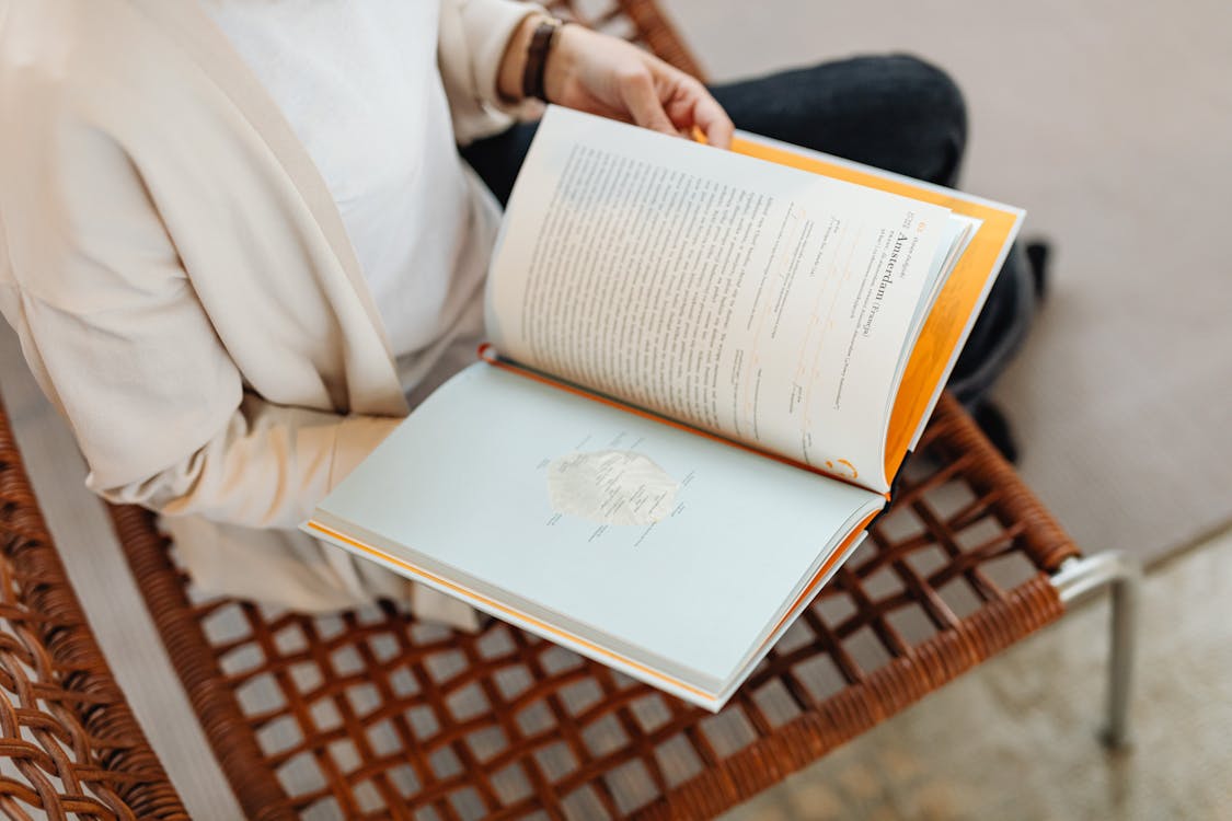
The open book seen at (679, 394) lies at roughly 964 mm from the camera.
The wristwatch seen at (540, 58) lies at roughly 1112 mm from the camera.
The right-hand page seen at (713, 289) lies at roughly 934 mm from the camera.
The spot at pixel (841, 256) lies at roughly 910 mm from the camera.
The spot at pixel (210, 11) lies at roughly 876 mm from the camera.
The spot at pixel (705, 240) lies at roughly 940 mm from the camera.
